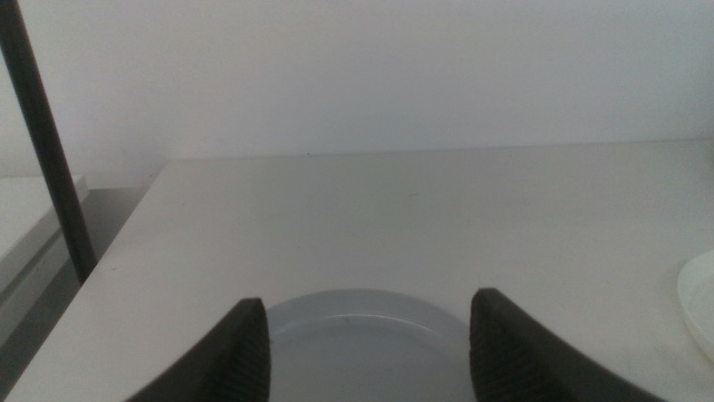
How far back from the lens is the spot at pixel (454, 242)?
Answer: 45.9 centimeters
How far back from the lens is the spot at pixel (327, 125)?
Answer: 62.2 centimeters
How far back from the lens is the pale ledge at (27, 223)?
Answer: 49.2 centimeters
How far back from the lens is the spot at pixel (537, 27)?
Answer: 57.4 centimeters
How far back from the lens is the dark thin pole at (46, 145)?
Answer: 39.7 centimeters
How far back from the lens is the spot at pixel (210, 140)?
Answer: 62.8 centimeters
